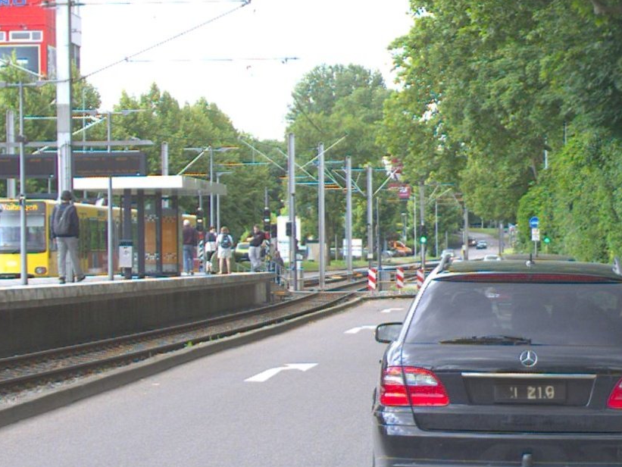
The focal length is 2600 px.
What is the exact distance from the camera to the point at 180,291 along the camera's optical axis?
61744mm

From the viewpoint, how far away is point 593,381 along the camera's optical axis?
1358 centimetres

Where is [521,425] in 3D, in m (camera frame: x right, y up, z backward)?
(1.09, -0.98, -13.36)

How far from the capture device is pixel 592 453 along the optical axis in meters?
13.5

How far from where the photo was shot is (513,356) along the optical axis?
13635mm

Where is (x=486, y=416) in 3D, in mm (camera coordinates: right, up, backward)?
(923, -954, -13607)

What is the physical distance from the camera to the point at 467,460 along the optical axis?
13.4 m

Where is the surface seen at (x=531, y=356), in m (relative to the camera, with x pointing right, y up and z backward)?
(1.16, -0.65, -13.62)

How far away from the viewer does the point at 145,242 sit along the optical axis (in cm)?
6771

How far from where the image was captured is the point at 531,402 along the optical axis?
536 inches

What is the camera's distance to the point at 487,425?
534 inches

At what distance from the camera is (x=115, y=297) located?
2060 inches
